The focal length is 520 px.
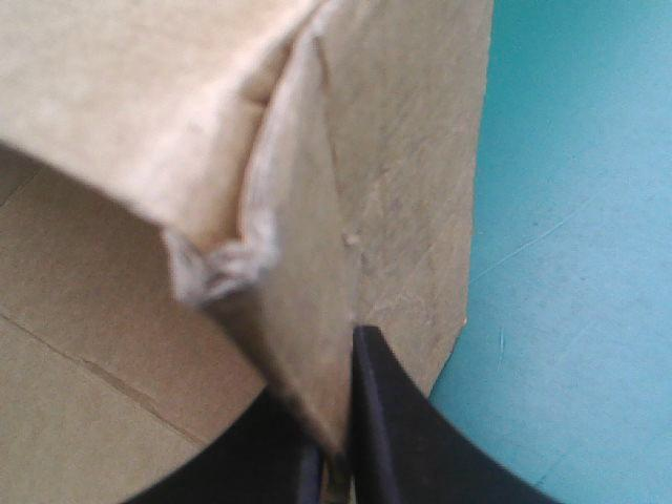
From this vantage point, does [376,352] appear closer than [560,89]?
Yes

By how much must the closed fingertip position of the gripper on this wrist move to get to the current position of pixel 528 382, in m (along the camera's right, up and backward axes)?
(0.074, -0.029, -0.082)

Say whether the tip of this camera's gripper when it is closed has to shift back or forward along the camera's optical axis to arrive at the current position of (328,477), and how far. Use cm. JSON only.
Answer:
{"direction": "back", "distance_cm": 3.3}

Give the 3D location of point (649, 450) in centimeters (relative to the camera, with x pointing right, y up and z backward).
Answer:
(11.1, -7.9, -18.4)

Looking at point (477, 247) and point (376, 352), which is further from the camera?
point (477, 247)

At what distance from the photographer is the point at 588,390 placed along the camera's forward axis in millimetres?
198

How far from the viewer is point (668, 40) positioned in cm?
24.6

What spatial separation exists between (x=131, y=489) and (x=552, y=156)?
227mm

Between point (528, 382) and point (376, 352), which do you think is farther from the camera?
point (528, 382)

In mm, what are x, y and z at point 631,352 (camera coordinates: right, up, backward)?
(113, -47, -199)

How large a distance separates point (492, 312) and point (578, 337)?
0.108 ft

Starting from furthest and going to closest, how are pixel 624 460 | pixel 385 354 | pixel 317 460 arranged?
pixel 624 460
pixel 385 354
pixel 317 460

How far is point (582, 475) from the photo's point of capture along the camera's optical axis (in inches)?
7.38

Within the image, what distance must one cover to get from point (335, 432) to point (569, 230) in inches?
6.83

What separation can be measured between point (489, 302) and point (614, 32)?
15.1 centimetres

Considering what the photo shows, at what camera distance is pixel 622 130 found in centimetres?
23.5

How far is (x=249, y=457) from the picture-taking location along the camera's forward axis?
0.069 metres

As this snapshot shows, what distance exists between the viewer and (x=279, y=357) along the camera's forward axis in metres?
0.070

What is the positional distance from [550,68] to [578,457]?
176mm

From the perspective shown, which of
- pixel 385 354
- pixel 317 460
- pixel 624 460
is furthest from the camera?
pixel 624 460

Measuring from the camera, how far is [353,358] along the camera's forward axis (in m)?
0.104

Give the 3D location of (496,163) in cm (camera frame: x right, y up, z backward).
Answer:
(7.6, 3.0, -24.4)

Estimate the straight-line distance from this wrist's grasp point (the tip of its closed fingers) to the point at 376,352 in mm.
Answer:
21

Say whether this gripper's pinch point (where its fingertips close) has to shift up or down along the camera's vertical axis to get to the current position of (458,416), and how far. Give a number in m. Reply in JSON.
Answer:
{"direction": "down", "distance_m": 0.043}

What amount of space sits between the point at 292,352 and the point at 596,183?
0.200 meters

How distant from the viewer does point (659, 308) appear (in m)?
0.201

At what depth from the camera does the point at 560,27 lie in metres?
0.266
